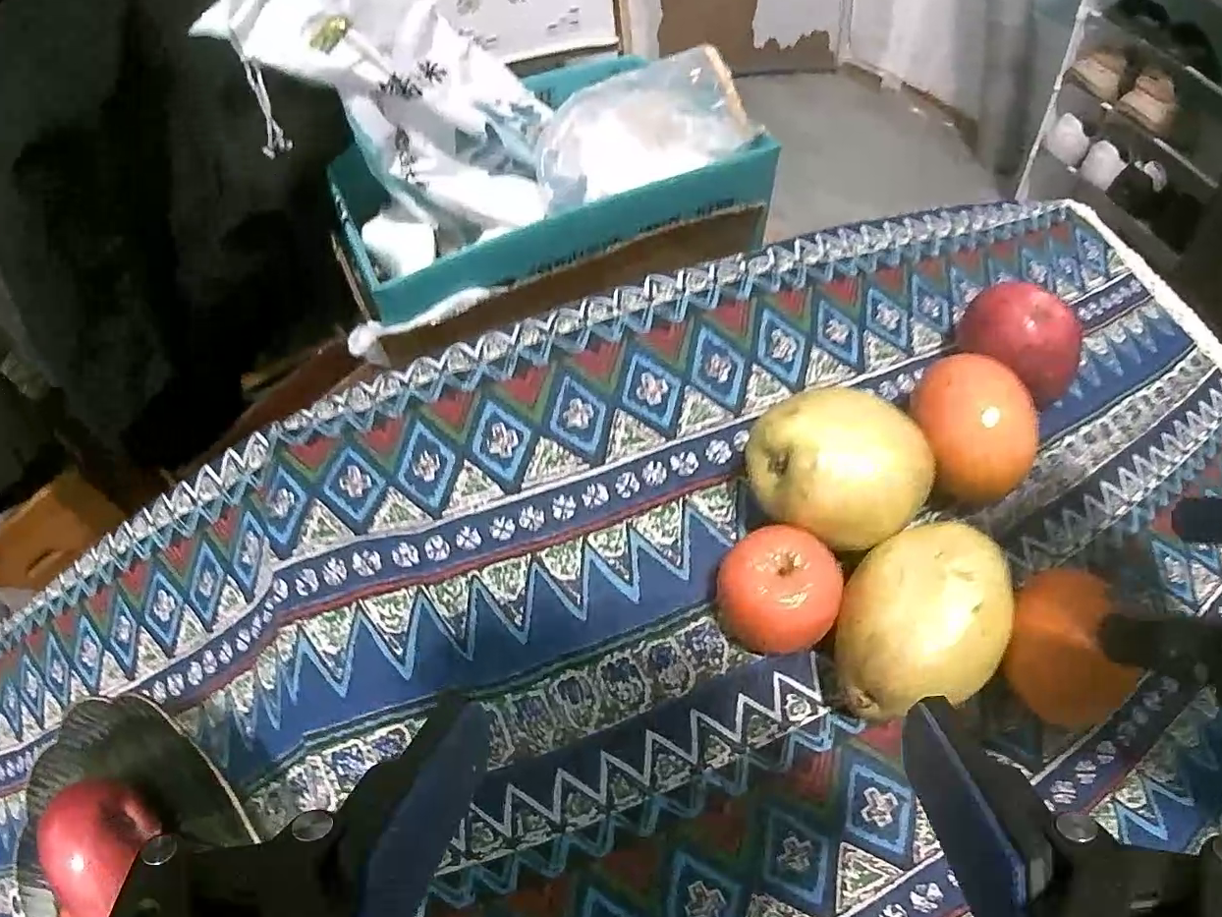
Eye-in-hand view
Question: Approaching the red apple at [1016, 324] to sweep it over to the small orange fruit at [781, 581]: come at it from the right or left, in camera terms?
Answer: Right

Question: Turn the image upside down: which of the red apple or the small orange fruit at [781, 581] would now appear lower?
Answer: The red apple

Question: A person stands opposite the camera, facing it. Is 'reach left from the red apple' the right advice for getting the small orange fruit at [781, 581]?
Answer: No

